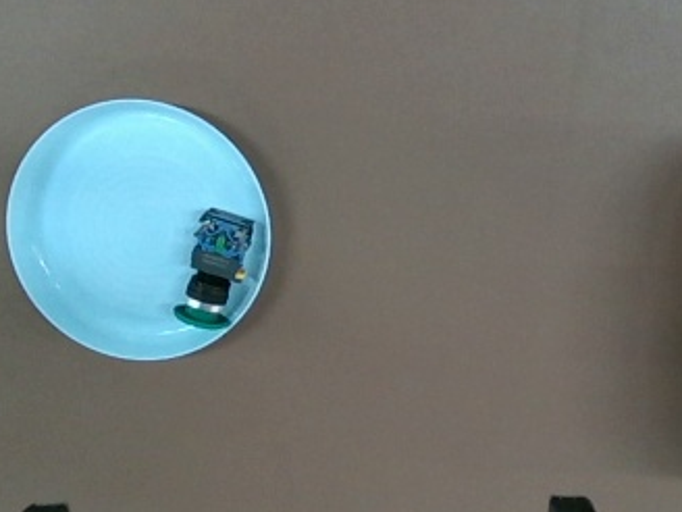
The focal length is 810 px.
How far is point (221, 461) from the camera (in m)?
0.60
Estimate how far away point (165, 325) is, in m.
0.58
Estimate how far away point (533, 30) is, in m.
0.54
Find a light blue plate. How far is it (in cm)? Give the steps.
Location: (113, 190)
Endpoints: (138, 100), (138, 359)
Apparent size = 359 − 100 = 259 px
Real size ≈ 18.3 cm
Depth = focal length × real size ÷ apparent size = 810 × 18.3 ÷ 259 = 57.2 cm
